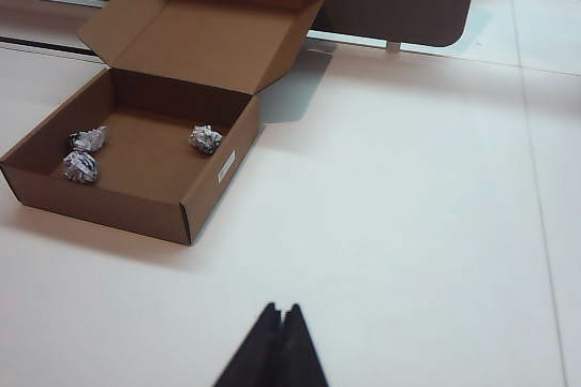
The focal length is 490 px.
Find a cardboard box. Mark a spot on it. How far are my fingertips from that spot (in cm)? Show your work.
Where the fingertips would meet: pixel (285, 325), depth ≈ 9.6 cm
Cardboard box: pixel (199, 32), depth ≈ 67.1 cm
Forward = object depth − fingertip depth = 67.1 − 9.6 = 57.5 cm
Right of the fingertips ≈ -17.1 cm
Down from the fingertips ≈ -17.9 cm
Total distance = √(forward² + right² + down²) = √(57.5² + (-17.1)² + (-17.9)²) = 62.6 cm
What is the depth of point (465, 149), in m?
0.62
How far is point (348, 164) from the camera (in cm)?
59.1
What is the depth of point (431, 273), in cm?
48.0
